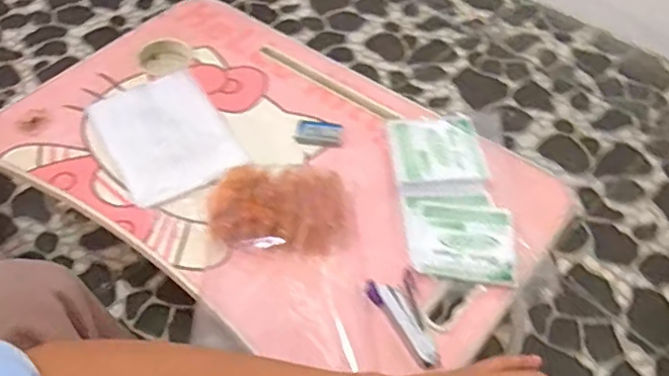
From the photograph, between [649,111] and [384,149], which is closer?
[384,149]

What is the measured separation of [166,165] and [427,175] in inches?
11.10

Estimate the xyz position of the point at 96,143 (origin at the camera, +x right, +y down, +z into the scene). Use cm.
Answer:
(-27.1, -5.1, 66.0)

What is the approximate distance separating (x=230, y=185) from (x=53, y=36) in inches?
29.70

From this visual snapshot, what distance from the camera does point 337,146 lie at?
690 mm

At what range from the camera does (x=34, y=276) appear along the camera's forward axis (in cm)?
43.0

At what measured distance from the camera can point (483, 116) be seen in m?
0.72

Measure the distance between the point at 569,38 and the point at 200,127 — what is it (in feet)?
2.76

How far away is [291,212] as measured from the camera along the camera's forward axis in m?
0.56

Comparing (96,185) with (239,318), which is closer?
(239,318)

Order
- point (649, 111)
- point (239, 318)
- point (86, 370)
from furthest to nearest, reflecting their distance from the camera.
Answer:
point (649, 111), point (239, 318), point (86, 370)

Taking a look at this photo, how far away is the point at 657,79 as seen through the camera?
1.15 meters

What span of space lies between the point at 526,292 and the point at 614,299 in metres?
0.12

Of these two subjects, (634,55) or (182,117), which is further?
(634,55)

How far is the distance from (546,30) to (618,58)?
0.14m

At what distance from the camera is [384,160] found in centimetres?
67.1

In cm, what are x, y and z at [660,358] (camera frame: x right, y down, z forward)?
(42.1, 22.3, 81.2)

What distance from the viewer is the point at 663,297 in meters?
0.87

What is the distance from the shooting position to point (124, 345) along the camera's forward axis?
1.045 feet

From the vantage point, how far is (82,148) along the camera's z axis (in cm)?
65.9

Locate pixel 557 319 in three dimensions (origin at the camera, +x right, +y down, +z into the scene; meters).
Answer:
(0.302, 0.182, 0.845)

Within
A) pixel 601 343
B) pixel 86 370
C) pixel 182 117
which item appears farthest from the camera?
pixel 601 343

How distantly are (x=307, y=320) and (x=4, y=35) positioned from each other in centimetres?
93.5
